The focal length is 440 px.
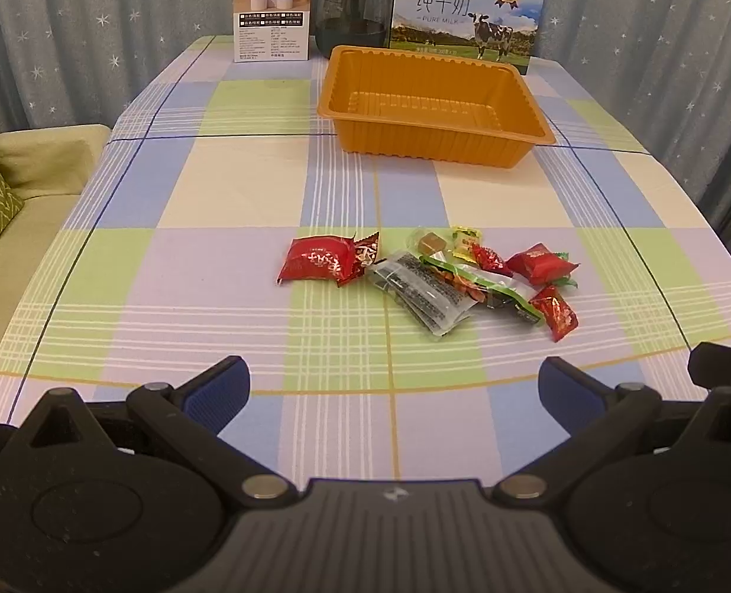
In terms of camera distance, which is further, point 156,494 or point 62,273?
point 62,273

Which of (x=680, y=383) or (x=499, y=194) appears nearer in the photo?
(x=680, y=383)

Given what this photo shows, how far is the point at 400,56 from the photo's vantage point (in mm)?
560

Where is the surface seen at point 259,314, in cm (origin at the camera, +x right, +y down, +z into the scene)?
(-8.5, 1.5, 35.0)

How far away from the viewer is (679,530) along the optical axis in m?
0.043

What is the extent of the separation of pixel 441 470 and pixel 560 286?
0.216 m

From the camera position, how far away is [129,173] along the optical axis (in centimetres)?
45.7

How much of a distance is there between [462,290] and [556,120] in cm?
43.4

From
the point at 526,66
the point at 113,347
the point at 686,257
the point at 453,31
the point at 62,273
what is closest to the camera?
the point at 113,347

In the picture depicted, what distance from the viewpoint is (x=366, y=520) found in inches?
2.22

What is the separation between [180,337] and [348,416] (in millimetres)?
146

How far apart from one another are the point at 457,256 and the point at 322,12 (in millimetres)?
532

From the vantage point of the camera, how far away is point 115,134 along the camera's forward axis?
510 millimetres

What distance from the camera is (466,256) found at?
0.396 metres

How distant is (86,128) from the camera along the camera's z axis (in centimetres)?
85.3

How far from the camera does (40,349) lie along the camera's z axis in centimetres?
30.0

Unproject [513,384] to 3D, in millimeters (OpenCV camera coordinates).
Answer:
(111, 69, 320)
